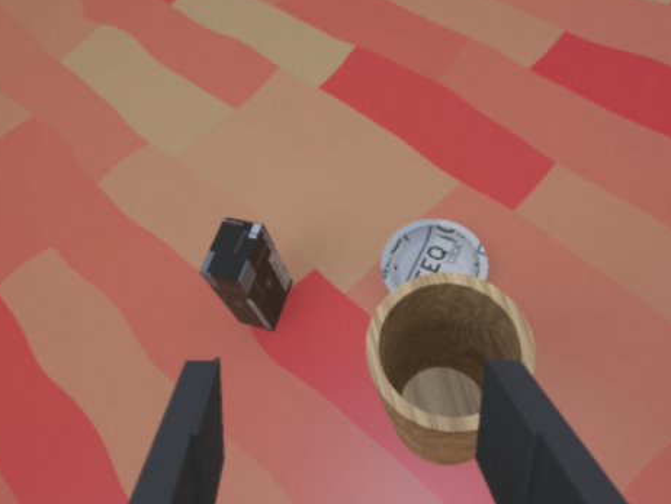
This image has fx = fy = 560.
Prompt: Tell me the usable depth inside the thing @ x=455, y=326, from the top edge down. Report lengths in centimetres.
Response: 10.2 cm.

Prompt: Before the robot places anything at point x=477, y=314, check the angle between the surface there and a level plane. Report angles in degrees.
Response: 89 deg.

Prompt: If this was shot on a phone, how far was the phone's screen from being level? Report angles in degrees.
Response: 29 deg.

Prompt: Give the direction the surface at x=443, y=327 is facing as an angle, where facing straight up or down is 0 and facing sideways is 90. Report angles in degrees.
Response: 88 deg.

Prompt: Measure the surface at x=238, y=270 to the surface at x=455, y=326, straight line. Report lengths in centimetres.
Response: 10.4 cm.

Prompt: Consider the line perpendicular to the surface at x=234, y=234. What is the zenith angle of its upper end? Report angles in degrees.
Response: 0 deg.

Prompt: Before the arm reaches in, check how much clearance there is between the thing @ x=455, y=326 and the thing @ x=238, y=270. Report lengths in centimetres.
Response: 7.4 cm.

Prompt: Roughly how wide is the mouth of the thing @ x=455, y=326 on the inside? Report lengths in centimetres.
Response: 4.9 cm.

